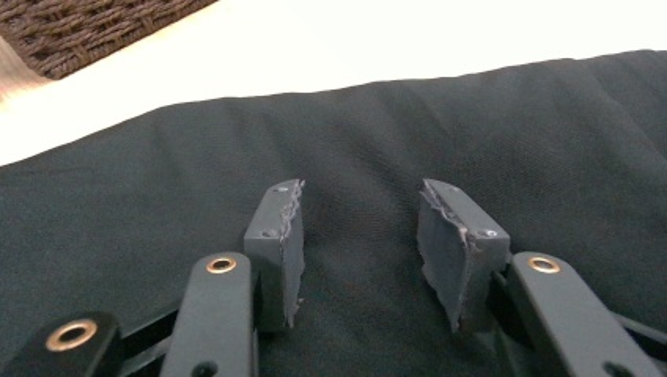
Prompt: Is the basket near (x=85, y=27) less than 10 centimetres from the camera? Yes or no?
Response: no

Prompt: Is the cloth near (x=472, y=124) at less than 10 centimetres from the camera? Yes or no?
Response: no

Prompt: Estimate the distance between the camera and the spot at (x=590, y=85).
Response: Somewhere near 18.3 centimetres.

